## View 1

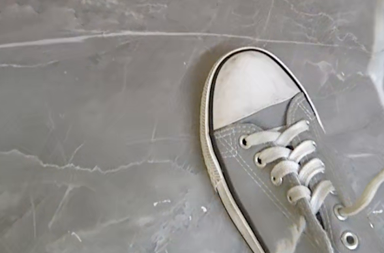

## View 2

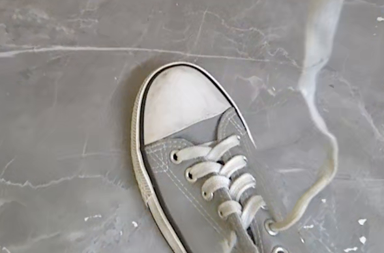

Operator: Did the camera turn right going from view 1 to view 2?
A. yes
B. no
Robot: A
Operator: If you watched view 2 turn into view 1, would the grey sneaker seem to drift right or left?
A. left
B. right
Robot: B
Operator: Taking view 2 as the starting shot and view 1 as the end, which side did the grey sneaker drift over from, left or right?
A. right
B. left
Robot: B
